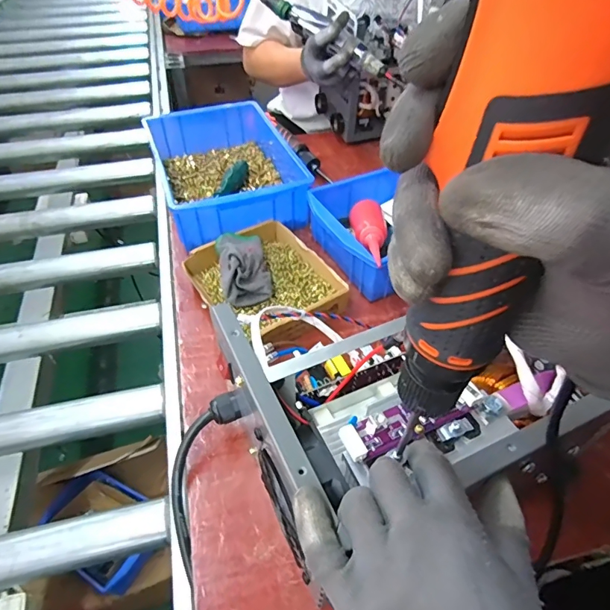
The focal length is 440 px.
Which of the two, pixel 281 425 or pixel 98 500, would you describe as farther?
pixel 98 500

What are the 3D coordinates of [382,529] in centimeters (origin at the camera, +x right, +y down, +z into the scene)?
(4.0, 11.6, 22.7)

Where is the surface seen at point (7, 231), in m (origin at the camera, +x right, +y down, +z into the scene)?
(-0.561, -0.138, 0.826)

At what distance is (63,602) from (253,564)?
86.6 centimetres

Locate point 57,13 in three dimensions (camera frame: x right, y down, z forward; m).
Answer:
(-1.042, -1.226, 1.843)

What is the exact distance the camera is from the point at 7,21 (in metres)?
1.805

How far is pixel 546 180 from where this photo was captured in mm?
106

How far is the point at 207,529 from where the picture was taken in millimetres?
379

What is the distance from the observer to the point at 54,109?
3.896 ft

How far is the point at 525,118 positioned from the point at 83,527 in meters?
0.525

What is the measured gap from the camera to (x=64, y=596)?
37.41 inches

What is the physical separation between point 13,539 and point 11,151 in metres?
0.930

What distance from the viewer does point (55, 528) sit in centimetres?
44.6

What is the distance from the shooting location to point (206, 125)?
803 mm

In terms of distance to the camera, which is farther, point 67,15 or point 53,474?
point 67,15

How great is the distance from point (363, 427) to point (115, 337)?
47.7cm

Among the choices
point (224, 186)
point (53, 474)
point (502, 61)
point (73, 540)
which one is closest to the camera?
point (502, 61)

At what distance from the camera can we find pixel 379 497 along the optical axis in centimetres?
23.8

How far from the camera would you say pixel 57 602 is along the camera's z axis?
937mm

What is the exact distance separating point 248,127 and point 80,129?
0.671m

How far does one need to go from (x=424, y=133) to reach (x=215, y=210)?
50.0 cm

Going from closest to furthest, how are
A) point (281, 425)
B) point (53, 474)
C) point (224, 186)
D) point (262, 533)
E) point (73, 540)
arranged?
1. point (281, 425)
2. point (262, 533)
3. point (73, 540)
4. point (224, 186)
5. point (53, 474)

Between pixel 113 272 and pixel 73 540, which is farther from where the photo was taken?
pixel 113 272
